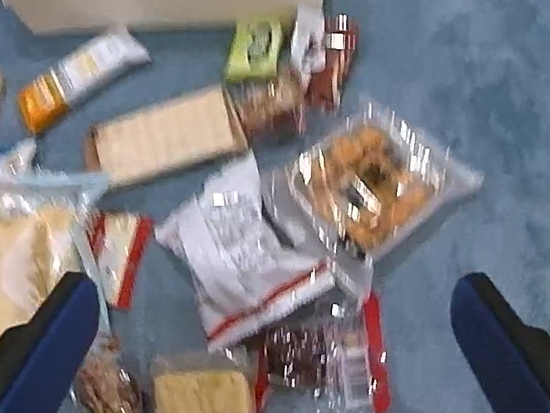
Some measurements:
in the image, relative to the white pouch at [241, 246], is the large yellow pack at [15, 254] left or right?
left
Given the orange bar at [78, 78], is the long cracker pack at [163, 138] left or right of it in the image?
right
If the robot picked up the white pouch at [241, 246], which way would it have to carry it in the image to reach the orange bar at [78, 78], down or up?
up
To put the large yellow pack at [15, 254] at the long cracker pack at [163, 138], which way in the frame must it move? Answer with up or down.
up
